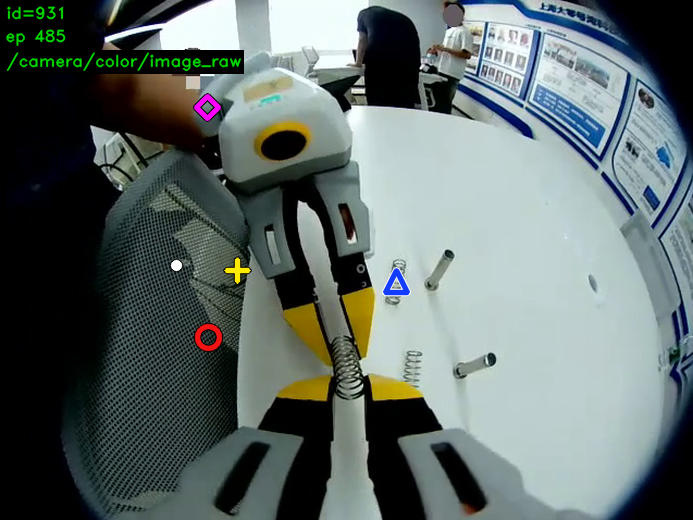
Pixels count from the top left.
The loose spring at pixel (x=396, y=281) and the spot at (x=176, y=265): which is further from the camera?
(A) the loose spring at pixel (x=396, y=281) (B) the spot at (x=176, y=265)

A

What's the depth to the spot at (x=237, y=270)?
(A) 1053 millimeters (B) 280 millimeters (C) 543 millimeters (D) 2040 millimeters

B

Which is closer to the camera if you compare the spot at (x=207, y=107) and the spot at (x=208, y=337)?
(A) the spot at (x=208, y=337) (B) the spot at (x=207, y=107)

B

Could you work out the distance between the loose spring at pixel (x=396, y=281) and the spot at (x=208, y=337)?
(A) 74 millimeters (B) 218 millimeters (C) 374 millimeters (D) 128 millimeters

B

